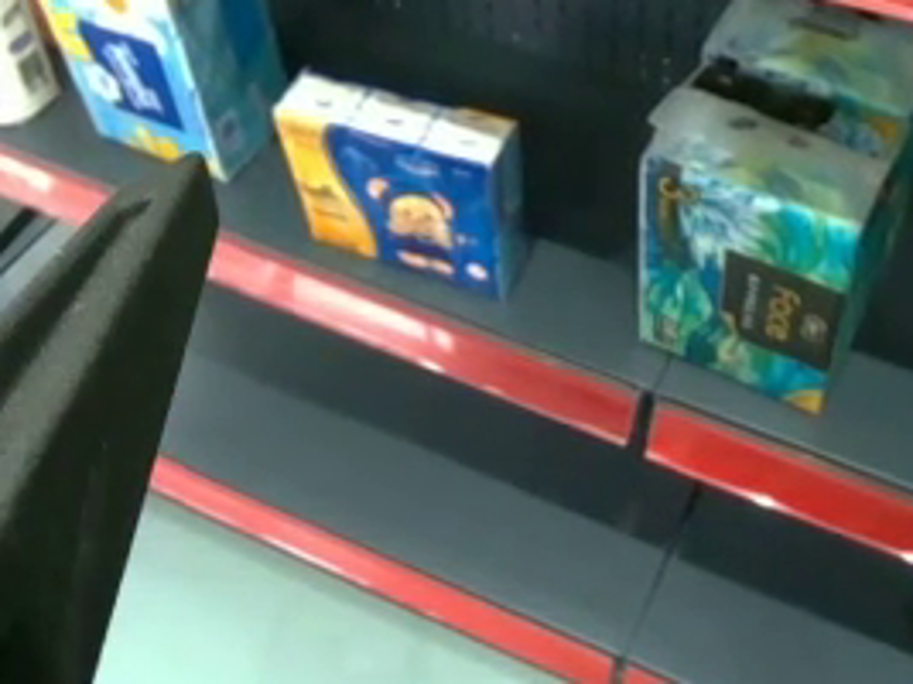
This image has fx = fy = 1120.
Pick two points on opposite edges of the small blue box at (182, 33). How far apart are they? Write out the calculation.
True size ≈ 15.7 cm
Opposite edges: (68, 67), (265, 9)
Apparent size = √((265 - 68)² + (67 - 9)²) = 205 px
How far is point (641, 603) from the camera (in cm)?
100.0
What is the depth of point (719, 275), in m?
0.67
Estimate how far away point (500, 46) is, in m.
0.95
